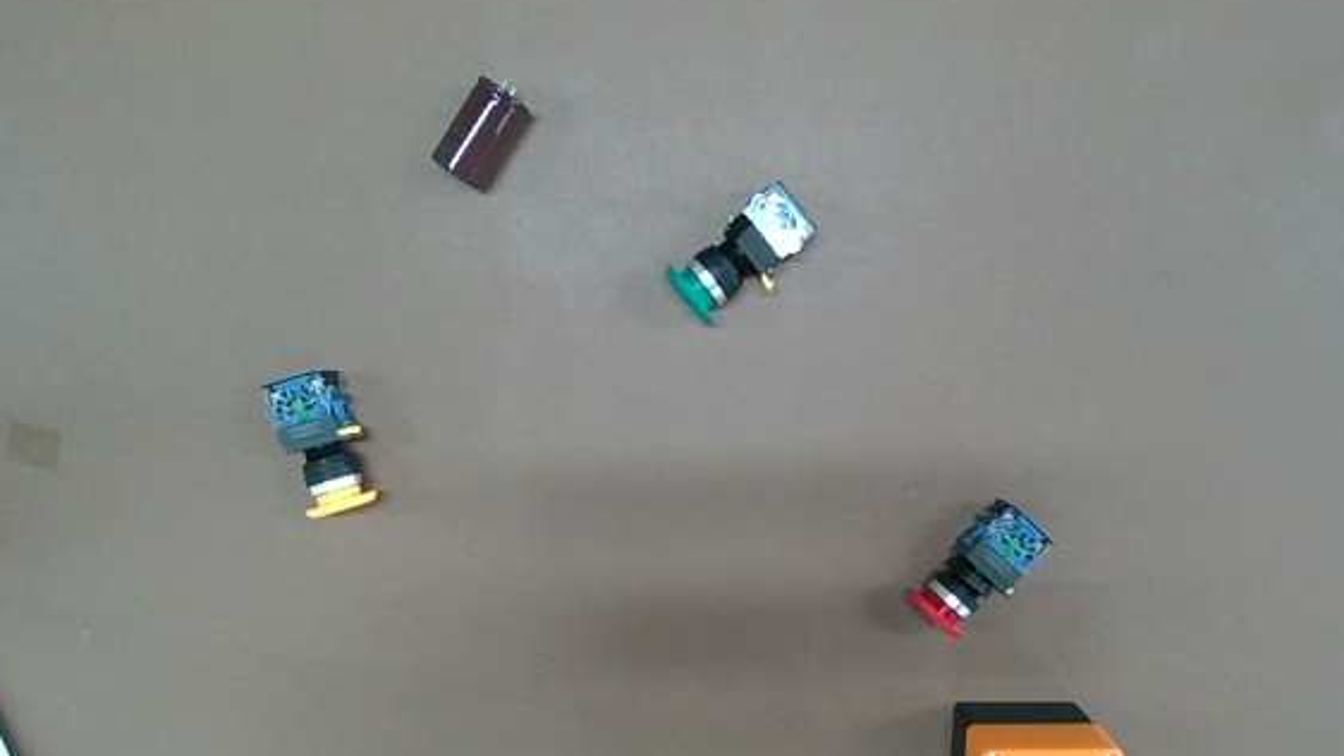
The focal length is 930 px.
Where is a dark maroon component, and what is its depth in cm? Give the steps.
Position in the image: (493, 120)
Edge pixels: (458, 175), (510, 89)
Size in the image = sqrt((510 - 458)^2 + (175 - 89)^2) = 100 px
Actual size ≈ 5.2 cm
Depth = focal length * actual size / size in the image = 930 * 5.2 / 100 = 48.4 cm
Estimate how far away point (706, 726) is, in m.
0.561
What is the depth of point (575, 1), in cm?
49.3
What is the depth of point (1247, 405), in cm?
52.7
